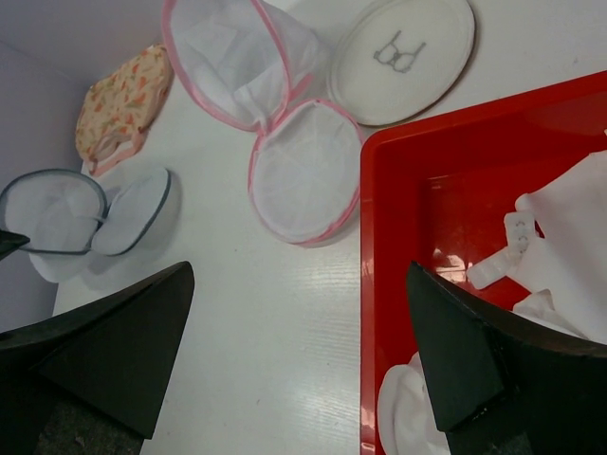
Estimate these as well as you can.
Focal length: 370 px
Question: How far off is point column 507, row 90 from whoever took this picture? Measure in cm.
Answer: Close to 32.5 cm.

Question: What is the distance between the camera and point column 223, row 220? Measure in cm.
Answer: 50.2 cm or so.

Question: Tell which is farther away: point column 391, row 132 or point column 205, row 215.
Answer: Point column 205, row 215 is more distant.

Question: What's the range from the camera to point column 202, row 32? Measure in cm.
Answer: The camera is 44.9 cm from point column 202, row 32.

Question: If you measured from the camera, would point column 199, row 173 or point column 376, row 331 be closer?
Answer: Point column 376, row 331 is closer.

